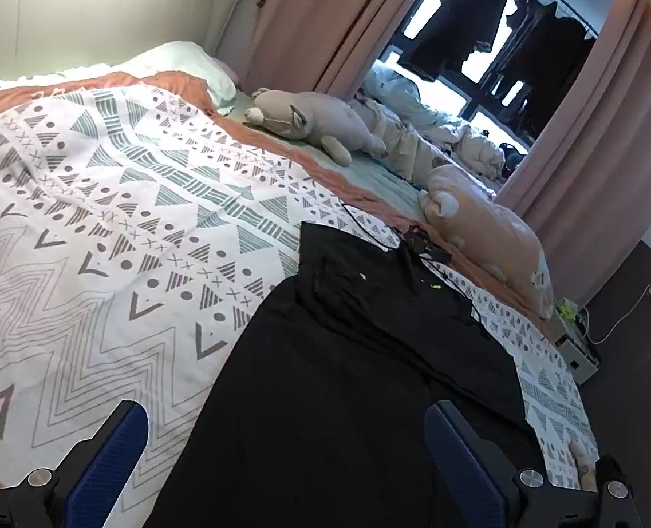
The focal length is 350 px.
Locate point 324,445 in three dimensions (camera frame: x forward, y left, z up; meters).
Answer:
(0.294, -0.003, -0.166)

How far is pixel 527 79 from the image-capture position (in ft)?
5.53

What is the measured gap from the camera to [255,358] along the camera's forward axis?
338 mm

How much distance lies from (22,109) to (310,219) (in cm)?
58.5

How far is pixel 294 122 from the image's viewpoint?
108.3 centimetres

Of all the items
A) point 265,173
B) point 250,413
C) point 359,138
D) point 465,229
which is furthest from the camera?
point 359,138

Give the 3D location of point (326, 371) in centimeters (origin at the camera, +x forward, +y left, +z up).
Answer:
(38.1, -0.3, -11.9)

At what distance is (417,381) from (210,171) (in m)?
0.53

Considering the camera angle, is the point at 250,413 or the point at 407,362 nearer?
the point at 250,413

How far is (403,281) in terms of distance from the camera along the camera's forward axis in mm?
677

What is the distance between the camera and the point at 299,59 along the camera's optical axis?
139.1cm

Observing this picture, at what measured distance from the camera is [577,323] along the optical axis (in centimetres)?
155.0

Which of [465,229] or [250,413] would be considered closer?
[250,413]

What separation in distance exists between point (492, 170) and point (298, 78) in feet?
4.17

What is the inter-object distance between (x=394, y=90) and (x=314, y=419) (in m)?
1.84

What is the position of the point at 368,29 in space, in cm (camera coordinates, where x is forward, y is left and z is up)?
(127.6, -21.5, 101.7)

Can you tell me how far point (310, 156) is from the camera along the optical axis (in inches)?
43.28

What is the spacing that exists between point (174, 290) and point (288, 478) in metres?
0.23

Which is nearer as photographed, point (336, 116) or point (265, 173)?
point (265, 173)

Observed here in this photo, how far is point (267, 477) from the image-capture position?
0.24m

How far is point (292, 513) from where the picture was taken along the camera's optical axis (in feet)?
0.73

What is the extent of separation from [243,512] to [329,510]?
0.07 m

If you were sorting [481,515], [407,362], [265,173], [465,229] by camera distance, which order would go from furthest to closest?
[465,229]
[265,173]
[407,362]
[481,515]
